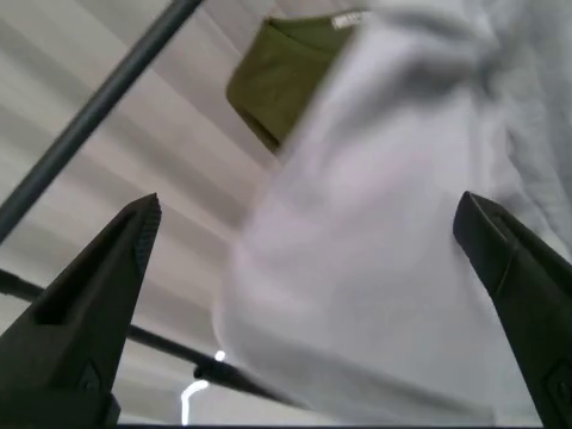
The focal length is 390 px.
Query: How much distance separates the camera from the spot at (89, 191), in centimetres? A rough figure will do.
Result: 111 centimetres
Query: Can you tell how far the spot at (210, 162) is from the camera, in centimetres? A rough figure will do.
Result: 128 centimetres
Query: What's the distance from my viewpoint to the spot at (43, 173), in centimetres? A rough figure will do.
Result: 41 centimetres
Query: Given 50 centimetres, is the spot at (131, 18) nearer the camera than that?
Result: nope
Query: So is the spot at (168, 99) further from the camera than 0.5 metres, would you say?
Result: yep
